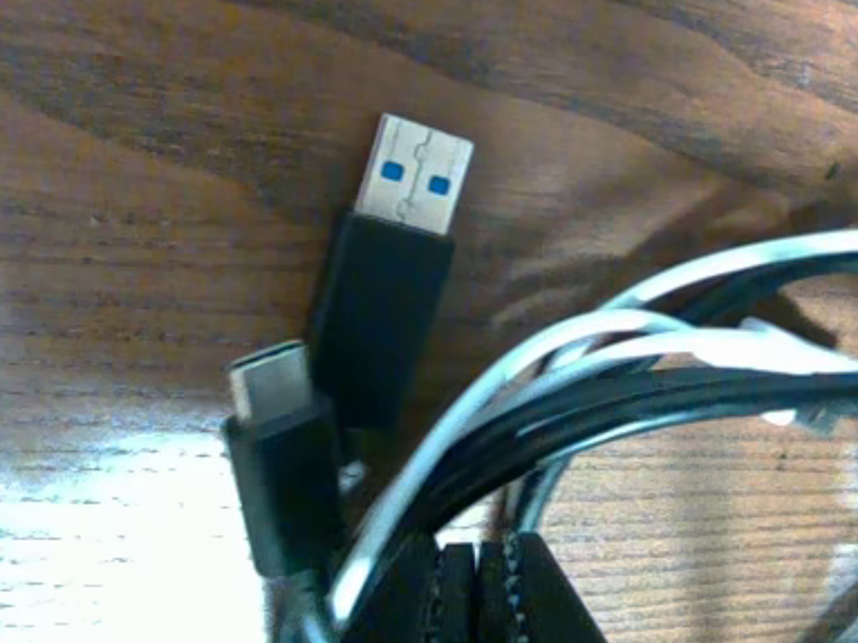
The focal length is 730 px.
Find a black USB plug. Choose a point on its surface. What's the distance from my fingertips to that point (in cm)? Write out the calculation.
Where the fingertips would meet: at (468, 574), depth ≈ 9.5 cm
Black USB plug: at (388, 267), depth ≈ 9.4 cm
Forward = object depth − fingertip depth = 9.4 − 9.5 = -0.1 cm
Right of the fingertips ≈ -1.0 cm
Down from the fingertips ≈ -4.0 cm
Total distance = √(forward² + right² + down²) = √((-0.1)² + (-1.0)² + (-4.0)²) = 4.1 cm
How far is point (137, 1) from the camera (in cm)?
7.8
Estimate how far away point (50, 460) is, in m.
0.09
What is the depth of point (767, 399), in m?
0.10
